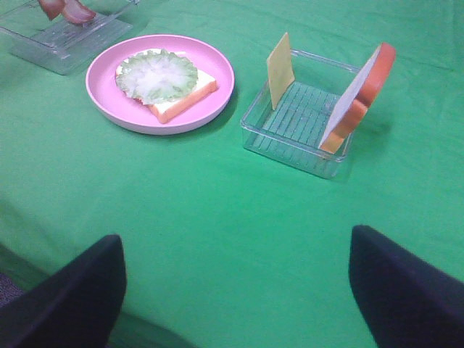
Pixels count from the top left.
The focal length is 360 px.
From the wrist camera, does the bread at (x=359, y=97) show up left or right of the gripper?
right

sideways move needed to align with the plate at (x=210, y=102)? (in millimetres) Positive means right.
-22

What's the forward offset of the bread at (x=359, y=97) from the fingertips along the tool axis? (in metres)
0.289

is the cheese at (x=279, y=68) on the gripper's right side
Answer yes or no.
yes

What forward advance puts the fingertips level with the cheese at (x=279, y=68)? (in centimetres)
42.6

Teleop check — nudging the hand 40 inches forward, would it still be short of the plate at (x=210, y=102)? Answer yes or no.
no

